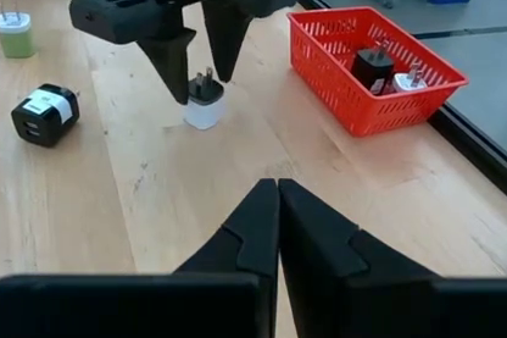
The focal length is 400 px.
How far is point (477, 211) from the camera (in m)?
0.309
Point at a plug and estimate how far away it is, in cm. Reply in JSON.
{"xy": [202, 110], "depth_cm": 33.3}
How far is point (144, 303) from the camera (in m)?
0.034
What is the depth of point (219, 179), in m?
0.303
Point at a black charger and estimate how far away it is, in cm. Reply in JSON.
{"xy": [44, 114], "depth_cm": 28.9}
